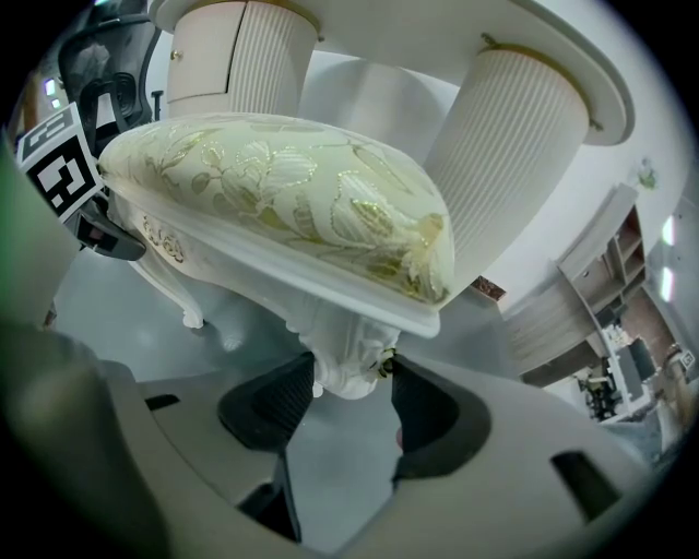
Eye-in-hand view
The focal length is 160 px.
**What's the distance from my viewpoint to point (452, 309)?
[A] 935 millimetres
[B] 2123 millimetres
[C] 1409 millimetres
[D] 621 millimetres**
[D]

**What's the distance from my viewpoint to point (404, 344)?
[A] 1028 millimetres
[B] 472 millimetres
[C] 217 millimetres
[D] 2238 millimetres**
[B]

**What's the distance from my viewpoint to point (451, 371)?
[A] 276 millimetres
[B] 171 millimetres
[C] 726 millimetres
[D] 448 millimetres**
[D]

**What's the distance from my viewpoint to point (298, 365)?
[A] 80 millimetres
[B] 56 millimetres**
[A]

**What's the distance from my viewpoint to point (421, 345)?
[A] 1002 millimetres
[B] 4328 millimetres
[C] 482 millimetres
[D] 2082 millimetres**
[C]

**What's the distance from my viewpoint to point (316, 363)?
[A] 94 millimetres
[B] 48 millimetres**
[A]

